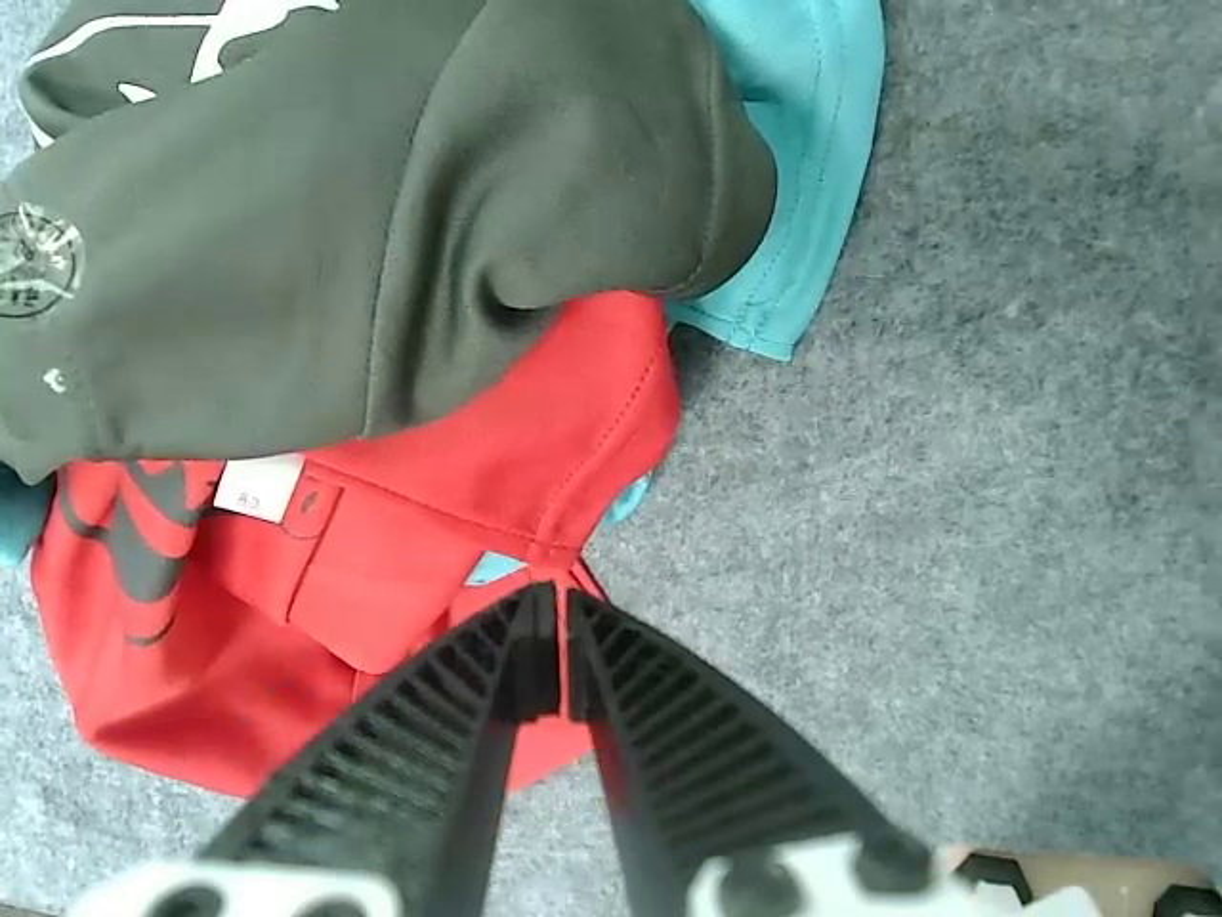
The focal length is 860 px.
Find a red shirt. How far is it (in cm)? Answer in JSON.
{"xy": [438, 518], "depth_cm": 20.4}
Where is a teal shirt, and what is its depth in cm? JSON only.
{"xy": [810, 113], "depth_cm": 21.7}
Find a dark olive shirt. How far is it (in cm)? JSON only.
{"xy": [382, 211], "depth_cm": 16.4}
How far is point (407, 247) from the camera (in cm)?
16.6
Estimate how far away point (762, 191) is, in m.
0.18
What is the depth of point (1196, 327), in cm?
22.4
